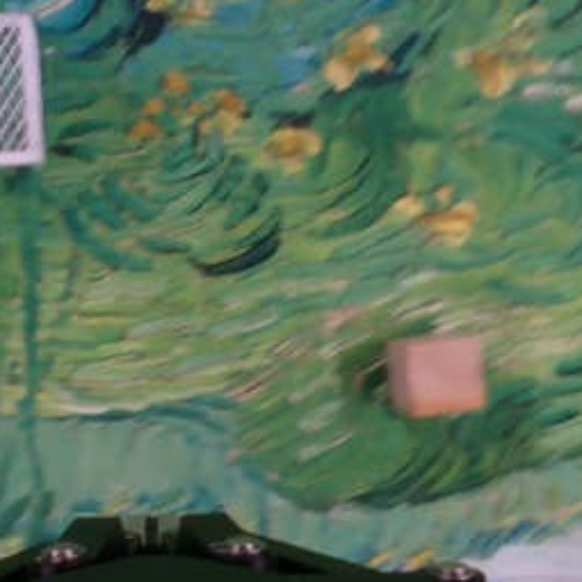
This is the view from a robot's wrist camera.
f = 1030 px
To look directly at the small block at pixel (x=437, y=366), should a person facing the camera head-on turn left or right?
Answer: Left.
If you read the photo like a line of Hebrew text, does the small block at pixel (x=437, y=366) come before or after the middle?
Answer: Before.
